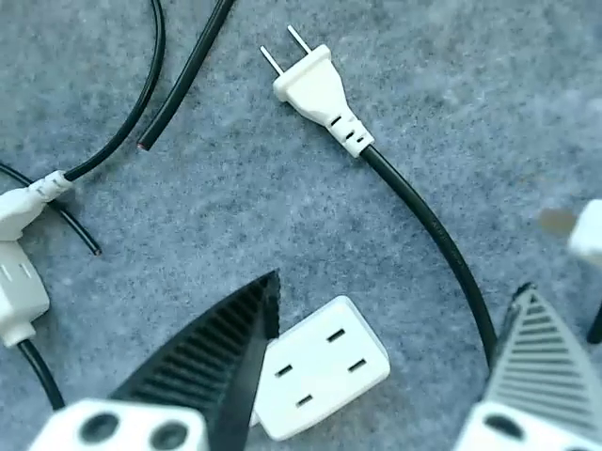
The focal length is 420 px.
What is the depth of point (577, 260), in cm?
14.5
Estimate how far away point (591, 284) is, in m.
0.14
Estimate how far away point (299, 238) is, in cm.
16.3
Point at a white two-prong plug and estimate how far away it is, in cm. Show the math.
Position in the image: (310, 85)
Edge pixels: (293, 106), (342, 81)
Size in the image = sqrt((342 - 293)^2 + (106 - 81)^2) = 55 px
Physical size ≈ 2.0 cm
Depth = focal length * physical size / size in the image = 420 * 2.0 / 55 = 15.3 cm
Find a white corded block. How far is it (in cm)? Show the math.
Position in the image: (329, 359)
Edge pixels: (286, 332), (338, 409)
Size in the image = sqrt((338 - 286)^2 + (409 - 332)^2) = 93 px
Physical size ≈ 3.1 cm
Depth = focal length * physical size / size in the image = 420 * 3.1 / 93 = 14.0 cm
